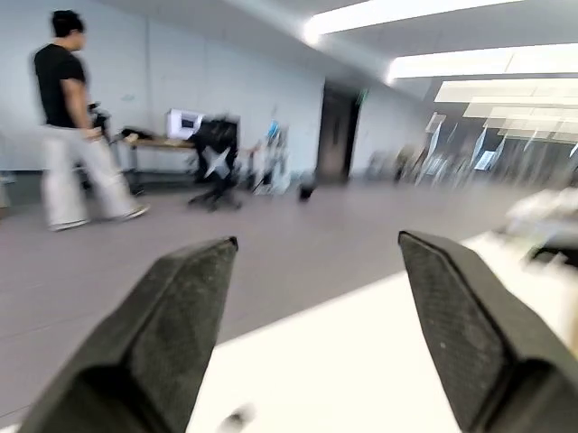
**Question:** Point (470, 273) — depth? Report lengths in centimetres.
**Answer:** 6.4 cm

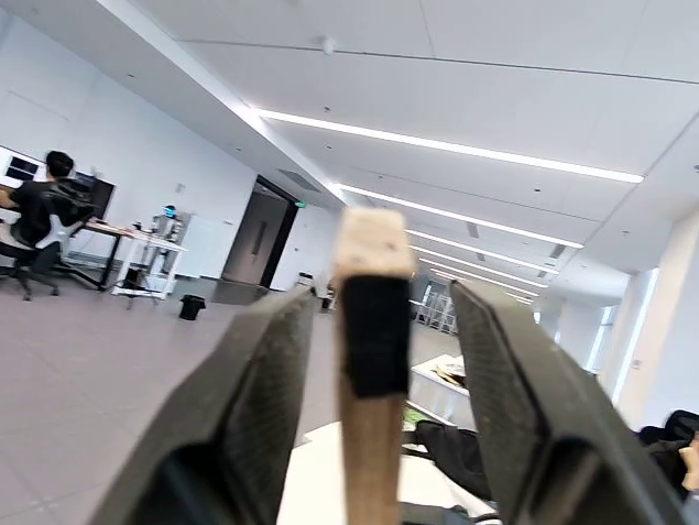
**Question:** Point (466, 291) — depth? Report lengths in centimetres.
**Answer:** 8.9 cm

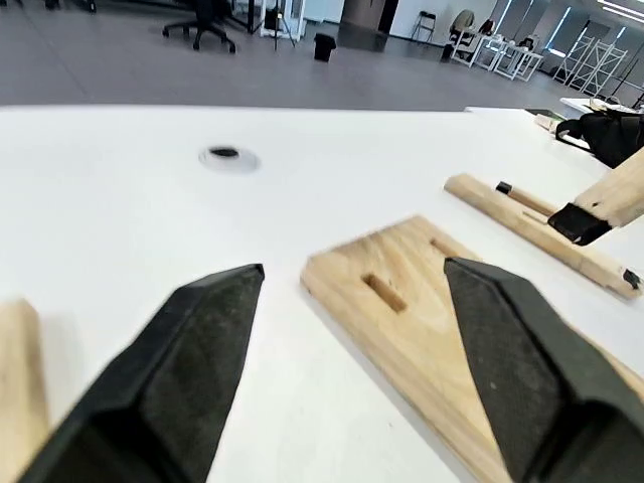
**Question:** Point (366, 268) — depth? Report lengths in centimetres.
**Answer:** 24.0 cm

